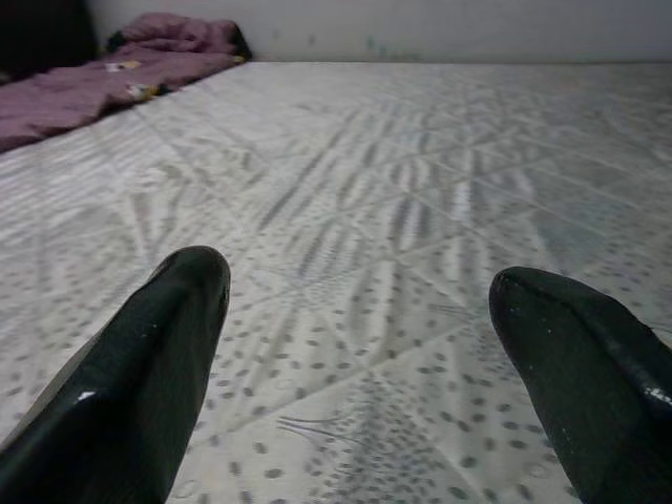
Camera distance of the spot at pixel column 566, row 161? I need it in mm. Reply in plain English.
Maybe 576 mm.
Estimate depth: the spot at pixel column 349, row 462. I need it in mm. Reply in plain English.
I'd estimate 224 mm.
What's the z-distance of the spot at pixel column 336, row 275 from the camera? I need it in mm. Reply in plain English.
It's roughly 368 mm from the lens.
